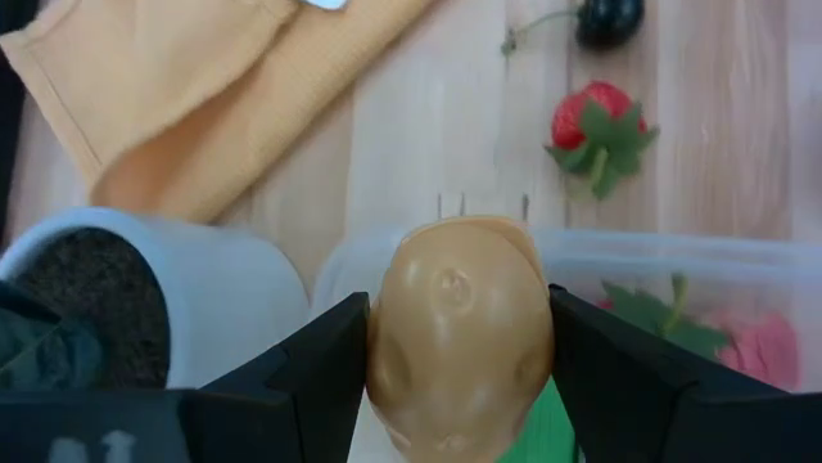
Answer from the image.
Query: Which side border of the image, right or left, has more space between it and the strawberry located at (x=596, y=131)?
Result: Left.
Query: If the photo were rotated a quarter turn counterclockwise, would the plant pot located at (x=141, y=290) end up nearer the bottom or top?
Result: Bottom.
